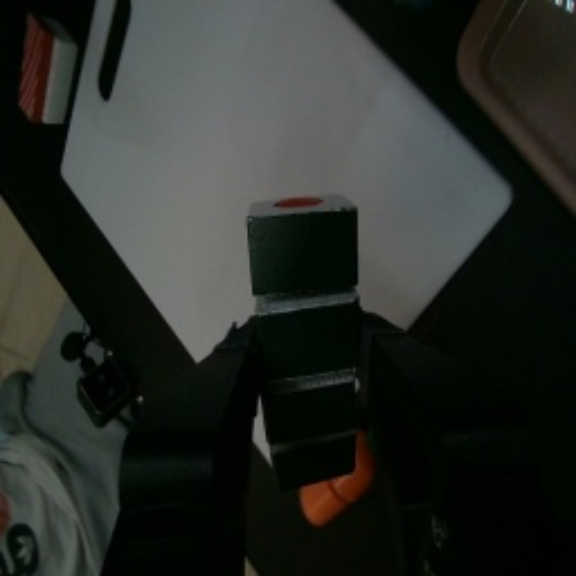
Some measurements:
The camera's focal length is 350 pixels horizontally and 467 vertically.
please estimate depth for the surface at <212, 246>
About 333 mm.
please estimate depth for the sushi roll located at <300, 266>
About 118 mm.
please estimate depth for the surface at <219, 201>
About 321 mm.
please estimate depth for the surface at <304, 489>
About 294 mm.
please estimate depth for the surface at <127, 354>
About 423 mm.
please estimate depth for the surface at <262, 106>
About 285 mm.
